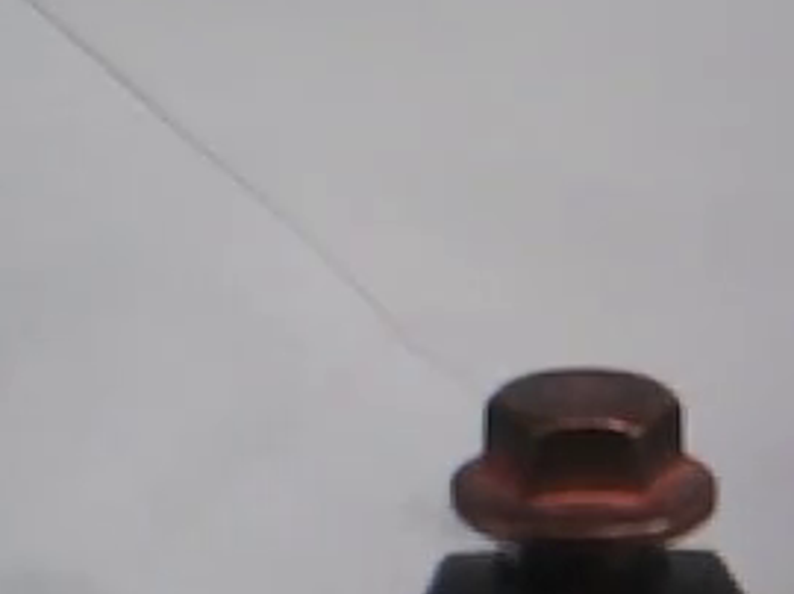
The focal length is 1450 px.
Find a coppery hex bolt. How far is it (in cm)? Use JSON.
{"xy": [583, 460], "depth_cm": 10.2}
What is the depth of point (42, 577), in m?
0.454
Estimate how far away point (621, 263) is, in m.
0.650
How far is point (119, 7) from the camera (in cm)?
67.0
